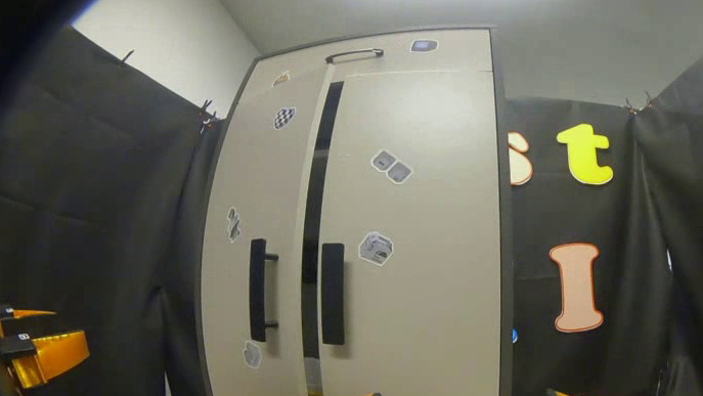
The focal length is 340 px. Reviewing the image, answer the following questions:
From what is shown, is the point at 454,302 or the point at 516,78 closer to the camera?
the point at 454,302

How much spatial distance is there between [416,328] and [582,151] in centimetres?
100.1

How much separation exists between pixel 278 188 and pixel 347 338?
0.909ft

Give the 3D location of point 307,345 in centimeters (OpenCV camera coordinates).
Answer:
(-7.4, 22.1, 41.0)

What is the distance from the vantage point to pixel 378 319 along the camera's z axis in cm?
38.0

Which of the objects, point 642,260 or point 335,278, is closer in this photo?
point 335,278

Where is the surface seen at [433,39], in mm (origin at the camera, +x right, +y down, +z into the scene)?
(126, -364, 570)

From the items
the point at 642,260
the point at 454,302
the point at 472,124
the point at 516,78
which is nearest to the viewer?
the point at 454,302

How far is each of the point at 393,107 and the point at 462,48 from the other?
0.645 ft

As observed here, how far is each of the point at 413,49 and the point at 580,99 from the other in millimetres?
916

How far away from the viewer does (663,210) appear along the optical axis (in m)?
0.693

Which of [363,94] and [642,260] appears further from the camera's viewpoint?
[642,260]

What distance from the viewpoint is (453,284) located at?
359 mm

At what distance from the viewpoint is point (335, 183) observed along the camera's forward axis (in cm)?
47.8

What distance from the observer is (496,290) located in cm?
33.5

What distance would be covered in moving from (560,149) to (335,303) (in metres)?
0.992

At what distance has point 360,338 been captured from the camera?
38.1 centimetres

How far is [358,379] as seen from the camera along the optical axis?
36.3 cm

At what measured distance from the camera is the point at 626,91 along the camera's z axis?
959 mm

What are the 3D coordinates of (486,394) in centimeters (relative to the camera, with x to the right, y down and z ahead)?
(14.5, 26.3, 29.5)

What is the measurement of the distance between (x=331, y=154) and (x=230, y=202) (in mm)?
216

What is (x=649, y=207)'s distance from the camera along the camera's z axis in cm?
75.9

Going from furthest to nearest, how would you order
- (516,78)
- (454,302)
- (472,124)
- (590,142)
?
(516,78) > (590,142) > (472,124) > (454,302)
